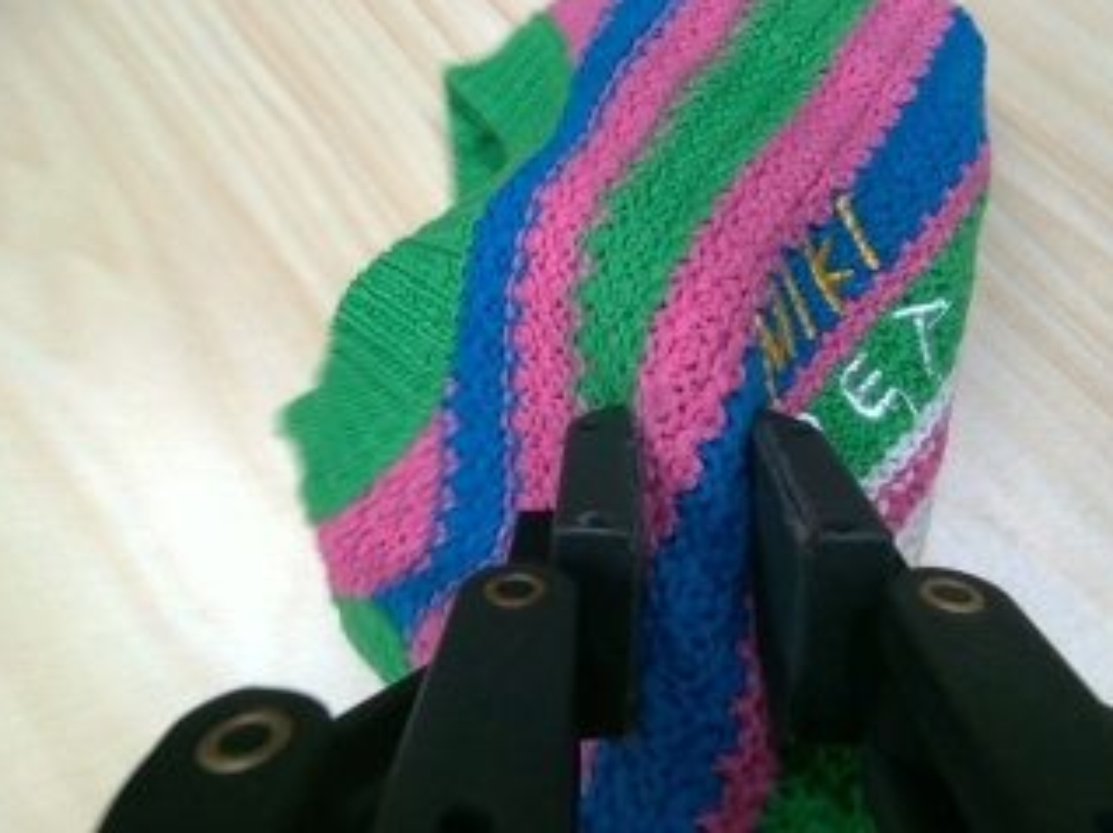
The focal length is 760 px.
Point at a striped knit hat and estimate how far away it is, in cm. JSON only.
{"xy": [708, 257], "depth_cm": 10.6}
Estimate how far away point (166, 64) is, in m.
0.193
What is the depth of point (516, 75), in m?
0.165
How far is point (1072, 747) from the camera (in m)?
0.049
